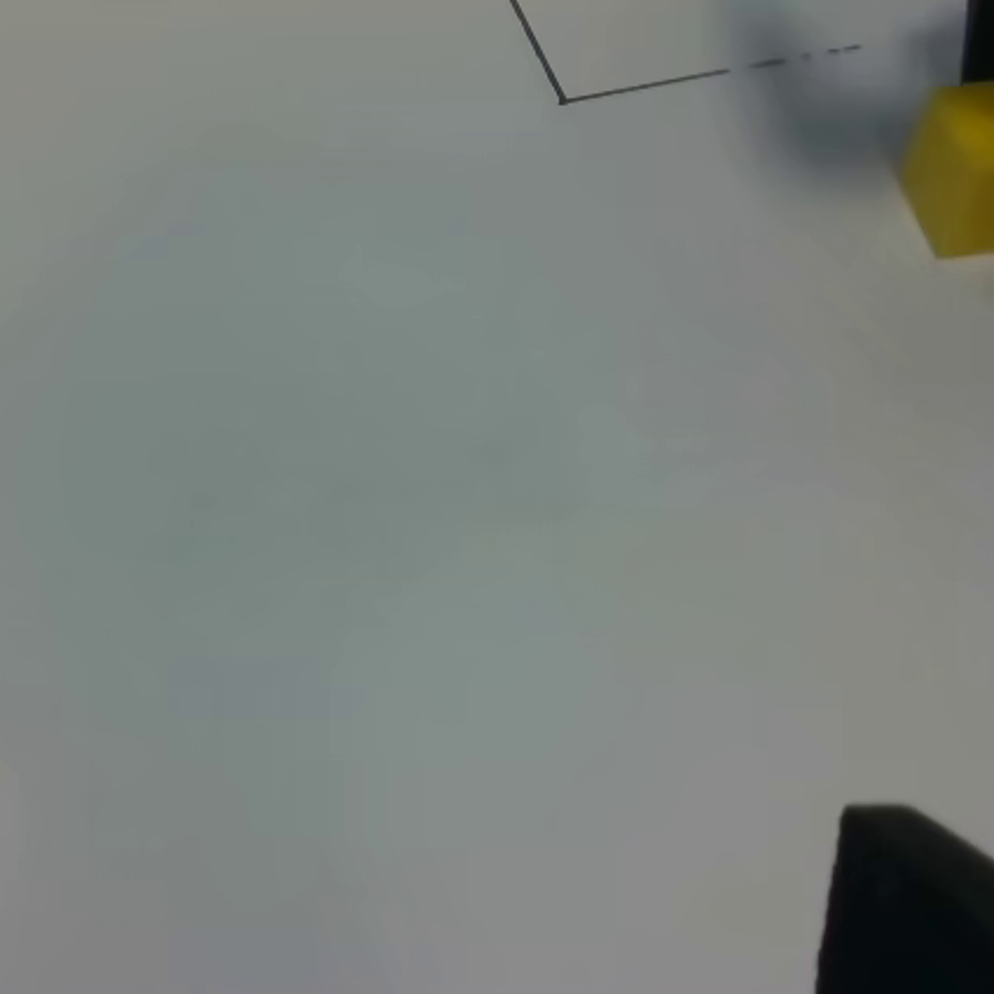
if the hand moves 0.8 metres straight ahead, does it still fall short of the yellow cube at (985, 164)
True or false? False.
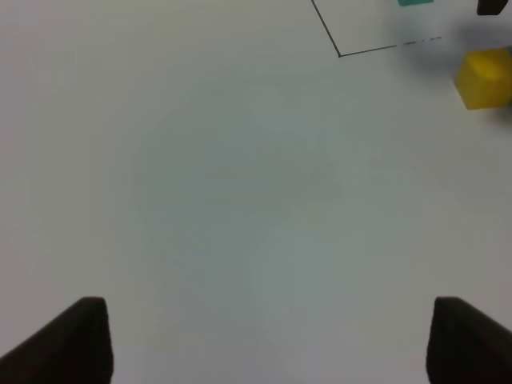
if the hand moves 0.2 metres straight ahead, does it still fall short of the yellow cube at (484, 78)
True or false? True.
